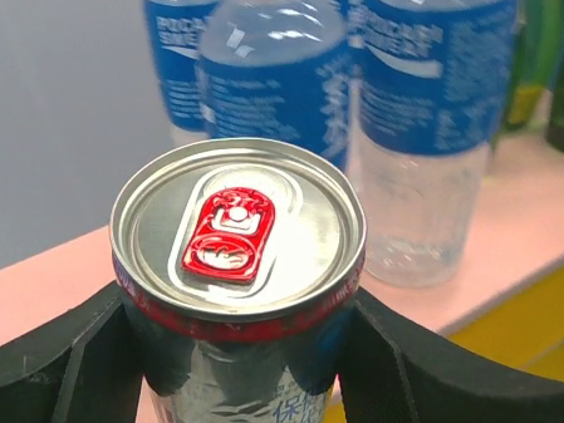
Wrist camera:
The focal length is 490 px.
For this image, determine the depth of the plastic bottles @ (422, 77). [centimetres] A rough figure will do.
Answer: 21 cm.
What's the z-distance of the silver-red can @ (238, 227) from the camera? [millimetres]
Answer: 97 mm.
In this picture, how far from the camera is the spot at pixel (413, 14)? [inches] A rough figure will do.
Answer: 8 in.
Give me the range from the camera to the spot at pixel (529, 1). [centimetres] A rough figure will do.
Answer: 35 cm.
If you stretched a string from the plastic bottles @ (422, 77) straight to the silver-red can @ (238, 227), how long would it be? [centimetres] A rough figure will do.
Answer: 15 cm.
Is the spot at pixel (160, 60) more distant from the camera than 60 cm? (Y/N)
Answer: N.
